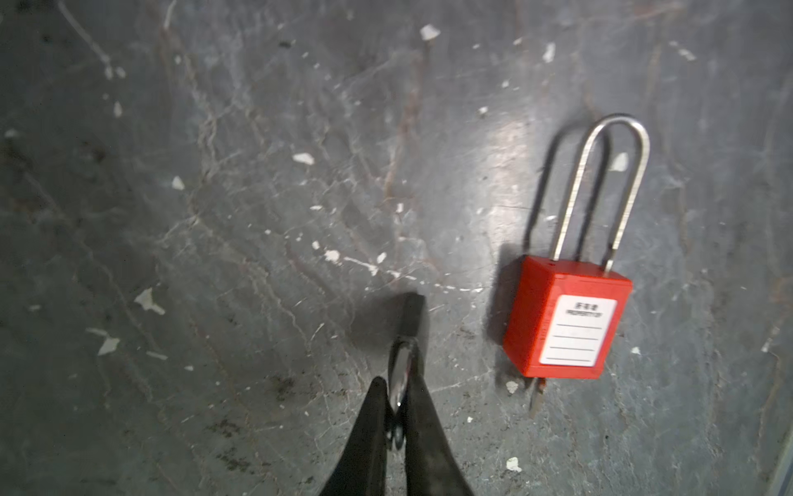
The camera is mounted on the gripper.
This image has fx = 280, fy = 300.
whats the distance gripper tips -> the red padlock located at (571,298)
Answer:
~78 millimetres
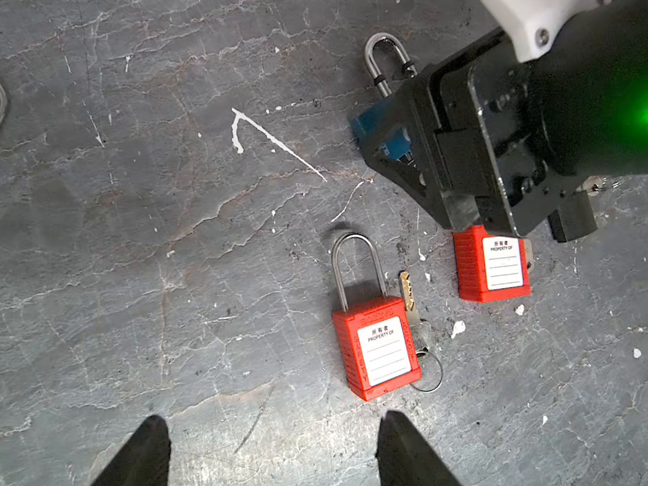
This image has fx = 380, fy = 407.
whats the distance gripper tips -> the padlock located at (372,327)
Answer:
~136 millimetres
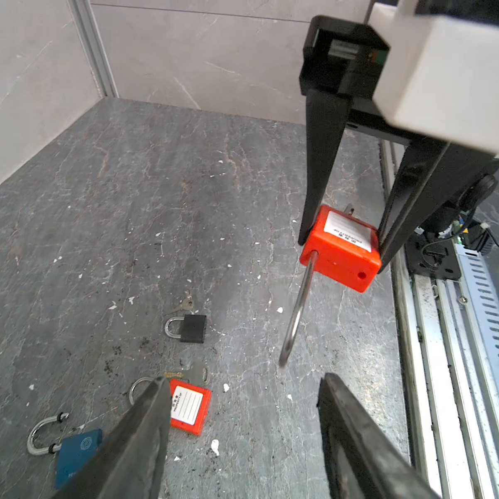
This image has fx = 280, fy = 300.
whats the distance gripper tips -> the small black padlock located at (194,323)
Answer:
~271 millimetres
